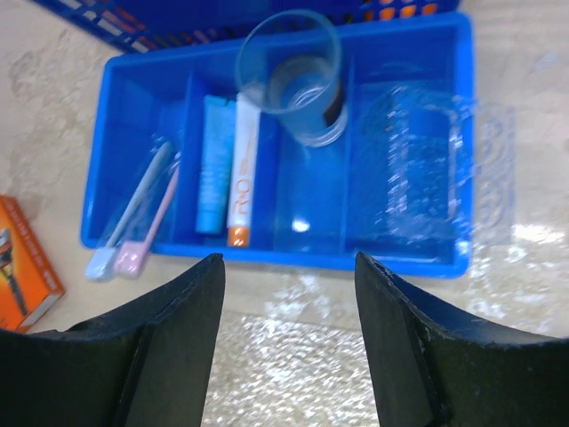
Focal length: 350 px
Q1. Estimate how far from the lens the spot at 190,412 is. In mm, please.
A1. roughly 100 mm

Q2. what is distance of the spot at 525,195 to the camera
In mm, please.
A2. roughly 304 mm

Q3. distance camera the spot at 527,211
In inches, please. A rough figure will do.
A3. roughly 12 in

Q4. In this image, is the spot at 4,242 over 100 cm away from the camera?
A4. nope

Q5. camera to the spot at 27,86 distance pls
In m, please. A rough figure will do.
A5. roughly 0.52 m

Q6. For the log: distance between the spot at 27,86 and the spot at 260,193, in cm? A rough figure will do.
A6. roughly 45 cm

